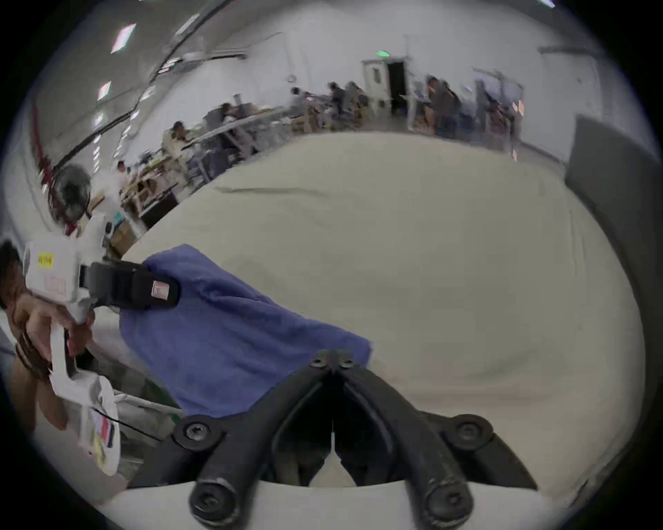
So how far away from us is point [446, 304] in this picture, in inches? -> 9.6 inches.
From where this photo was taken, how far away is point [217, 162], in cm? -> 186.7 centimeters.
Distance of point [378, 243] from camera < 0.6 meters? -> Yes.
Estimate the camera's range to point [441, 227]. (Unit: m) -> 0.354 meters.
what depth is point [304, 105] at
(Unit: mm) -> 1958 millimeters.
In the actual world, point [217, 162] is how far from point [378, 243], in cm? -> 239.7 centimeters.
